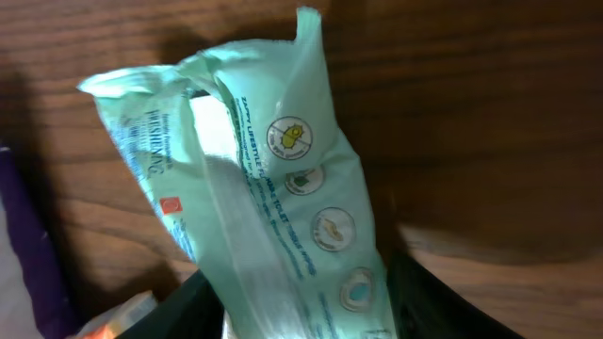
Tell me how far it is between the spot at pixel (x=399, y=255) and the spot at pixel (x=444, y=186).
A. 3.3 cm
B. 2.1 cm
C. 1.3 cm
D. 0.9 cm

A

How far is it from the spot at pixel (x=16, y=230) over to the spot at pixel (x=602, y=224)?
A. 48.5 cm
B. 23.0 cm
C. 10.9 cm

B

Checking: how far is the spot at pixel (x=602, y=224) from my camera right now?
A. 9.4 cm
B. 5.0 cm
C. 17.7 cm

A

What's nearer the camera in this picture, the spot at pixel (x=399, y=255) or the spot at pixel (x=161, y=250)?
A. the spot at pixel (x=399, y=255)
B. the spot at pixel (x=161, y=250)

A

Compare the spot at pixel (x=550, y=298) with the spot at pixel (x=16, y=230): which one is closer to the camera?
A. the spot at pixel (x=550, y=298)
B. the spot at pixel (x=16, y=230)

A

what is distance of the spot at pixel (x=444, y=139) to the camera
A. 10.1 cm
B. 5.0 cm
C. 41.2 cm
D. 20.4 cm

A

